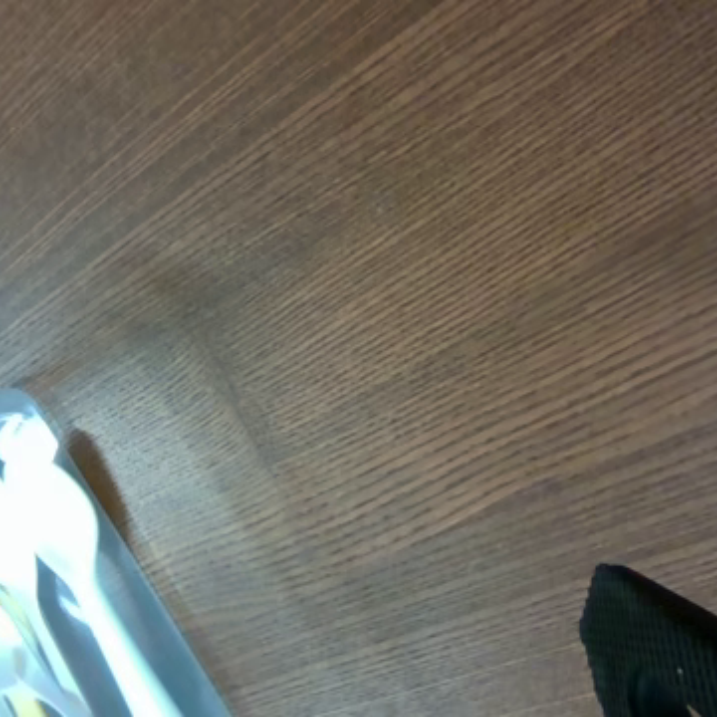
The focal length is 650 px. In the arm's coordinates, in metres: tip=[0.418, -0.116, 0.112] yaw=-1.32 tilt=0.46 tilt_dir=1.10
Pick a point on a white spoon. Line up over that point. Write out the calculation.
White spoon: pixel (52, 504)
Where the gripper would land: (406, 418)
Offset right in the image ≈ -0.141 m
Offset up in the image ≈ -0.047 m
Image right, in the arm's axes = (cos(yaw), sin(yaw)) = (cos(-1.32), sin(-1.32)) = (0.248, -0.969)
Image up, in the arm's axes = (-sin(yaw), cos(yaw)) = (0.969, 0.248)
Move = offset right × image right + offset up × image up = -0.141 × (0.248, -0.969) + (-0.047) × (0.969, 0.248) = (-0.081, 0.125) m
Goal = tip + move = (0.418, -0.116) + (-0.081, 0.125) = (0.337, 0.009) m
Distance to move = √((-0.081)² + 0.125²) = 0.149 m
Lined up already (within 0.02 m)? 0.149 ≥ 0.02, so no
